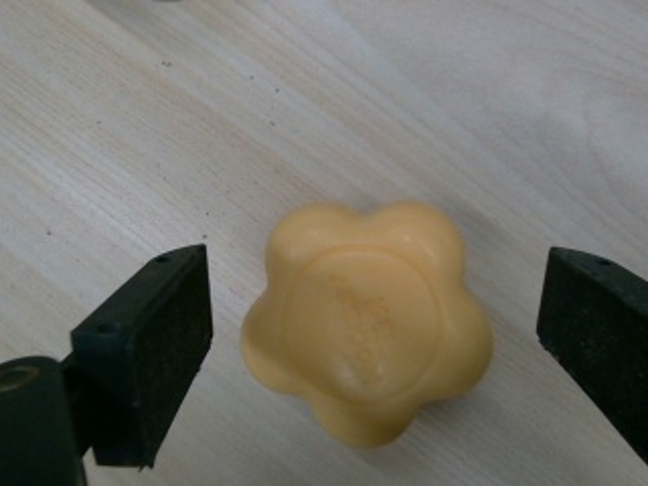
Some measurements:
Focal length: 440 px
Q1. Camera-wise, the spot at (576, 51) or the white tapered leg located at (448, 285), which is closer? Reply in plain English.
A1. I can't answer that: there isn't a white tapered leg in the photo.

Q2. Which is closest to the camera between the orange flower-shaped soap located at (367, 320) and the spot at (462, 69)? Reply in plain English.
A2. It looks like the orange flower-shaped soap located at (367, 320) is nearer.

